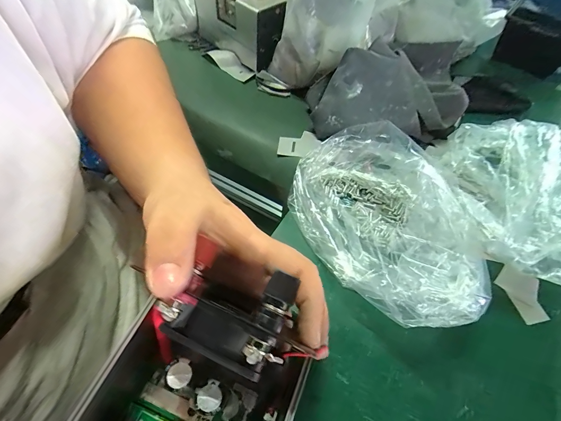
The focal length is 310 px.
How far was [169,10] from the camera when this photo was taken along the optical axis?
44.5cm

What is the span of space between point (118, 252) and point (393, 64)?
1.186 ft

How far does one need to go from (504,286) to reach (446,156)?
5.97 inches

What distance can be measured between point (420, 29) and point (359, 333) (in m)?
0.426

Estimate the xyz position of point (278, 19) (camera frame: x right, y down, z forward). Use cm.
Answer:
(-0.2, -23.4, 37.8)

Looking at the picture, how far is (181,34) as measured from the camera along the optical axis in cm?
44.4

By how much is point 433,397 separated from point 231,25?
44.9 centimetres

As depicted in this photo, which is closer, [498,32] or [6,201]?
[6,201]

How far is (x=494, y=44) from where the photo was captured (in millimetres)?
493

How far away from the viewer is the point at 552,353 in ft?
0.804

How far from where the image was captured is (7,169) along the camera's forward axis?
17.5 centimetres

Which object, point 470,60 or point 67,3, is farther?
point 470,60

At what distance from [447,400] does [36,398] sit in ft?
0.977

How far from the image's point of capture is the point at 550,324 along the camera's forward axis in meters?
0.257

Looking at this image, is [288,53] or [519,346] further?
[288,53]

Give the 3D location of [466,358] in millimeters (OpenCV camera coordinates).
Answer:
(142, 113, 235)

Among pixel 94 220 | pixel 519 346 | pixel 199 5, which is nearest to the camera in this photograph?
pixel 519 346

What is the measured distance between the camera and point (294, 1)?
34.0cm

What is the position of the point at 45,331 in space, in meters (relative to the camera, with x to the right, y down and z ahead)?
(-0.181, 0.093, 0.237)

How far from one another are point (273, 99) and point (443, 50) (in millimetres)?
232

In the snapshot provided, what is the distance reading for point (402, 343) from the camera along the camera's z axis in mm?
239

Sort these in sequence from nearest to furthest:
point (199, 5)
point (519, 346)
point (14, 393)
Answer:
point (14, 393) → point (519, 346) → point (199, 5)

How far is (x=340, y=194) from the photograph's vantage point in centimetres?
31.5
